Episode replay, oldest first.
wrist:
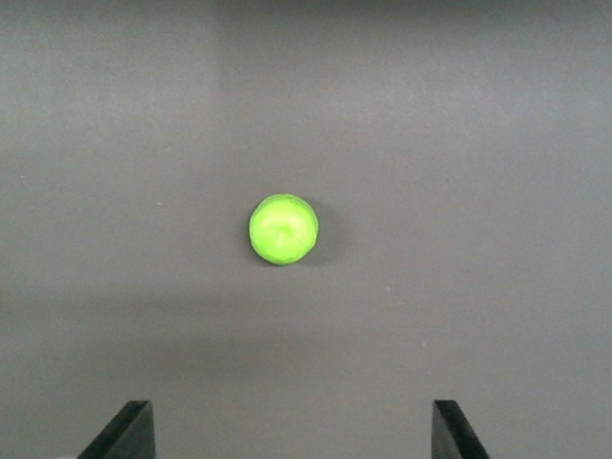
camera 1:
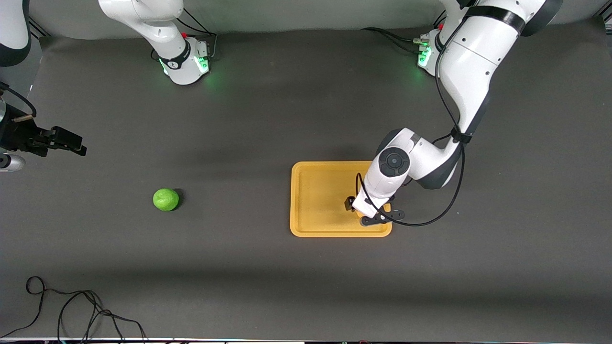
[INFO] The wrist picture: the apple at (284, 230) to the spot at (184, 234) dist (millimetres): 145
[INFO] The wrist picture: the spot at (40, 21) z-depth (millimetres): 545
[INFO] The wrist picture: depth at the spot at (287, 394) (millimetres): 603
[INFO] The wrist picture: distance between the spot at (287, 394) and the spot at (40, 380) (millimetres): 320
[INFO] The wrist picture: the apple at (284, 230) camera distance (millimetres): 499
